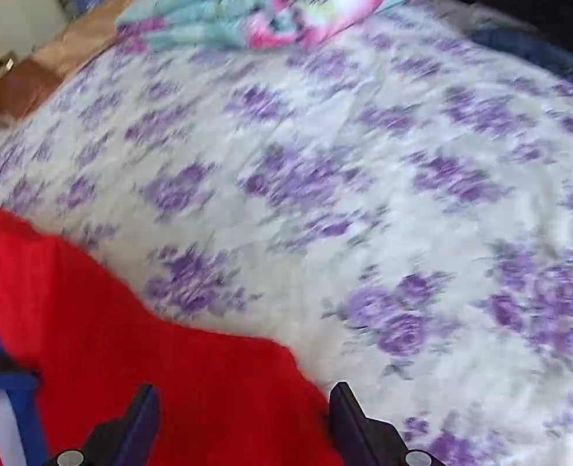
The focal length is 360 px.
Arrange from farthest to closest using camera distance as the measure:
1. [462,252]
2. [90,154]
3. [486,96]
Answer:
[90,154] → [486,96] → [462,252]

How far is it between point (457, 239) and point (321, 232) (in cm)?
7.6

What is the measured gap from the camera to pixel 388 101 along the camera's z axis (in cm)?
27.1

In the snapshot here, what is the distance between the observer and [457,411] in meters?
0.119

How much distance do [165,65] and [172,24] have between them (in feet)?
0.303

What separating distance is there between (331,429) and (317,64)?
1.027ft

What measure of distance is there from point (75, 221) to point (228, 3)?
1.000 ft

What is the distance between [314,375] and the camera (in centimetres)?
14.6

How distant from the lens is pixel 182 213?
22.8 cm

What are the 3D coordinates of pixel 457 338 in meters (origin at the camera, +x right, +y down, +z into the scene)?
(0.076, 0.043, 0.140)

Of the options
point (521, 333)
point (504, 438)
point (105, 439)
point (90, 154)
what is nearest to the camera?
point (105, 439)

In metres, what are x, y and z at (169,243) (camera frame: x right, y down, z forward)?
(-0.072, 0.005, 0.214)

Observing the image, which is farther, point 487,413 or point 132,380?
point 132,380

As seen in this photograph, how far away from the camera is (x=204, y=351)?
0.144m

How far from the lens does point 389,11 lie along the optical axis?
41.4 cm

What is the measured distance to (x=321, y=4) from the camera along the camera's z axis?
31.6 cm

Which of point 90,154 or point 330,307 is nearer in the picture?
point 330,307

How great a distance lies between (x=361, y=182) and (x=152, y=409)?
0.175m

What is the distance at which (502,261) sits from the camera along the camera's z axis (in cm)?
16.0

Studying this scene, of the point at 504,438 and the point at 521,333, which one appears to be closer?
the point at 504,438

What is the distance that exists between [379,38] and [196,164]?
0.268 metres

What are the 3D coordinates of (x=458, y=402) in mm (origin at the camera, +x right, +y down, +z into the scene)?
(72, 64, 121)

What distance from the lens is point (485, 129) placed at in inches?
9.06
